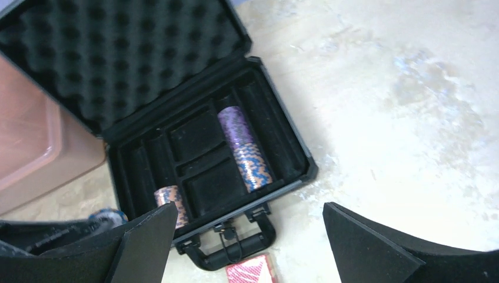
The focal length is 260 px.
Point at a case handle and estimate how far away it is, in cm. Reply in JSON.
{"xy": [234, 253], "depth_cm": 37.3}
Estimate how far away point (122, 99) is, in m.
0.44
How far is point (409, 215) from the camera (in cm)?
33.6
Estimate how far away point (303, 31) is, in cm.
44.5
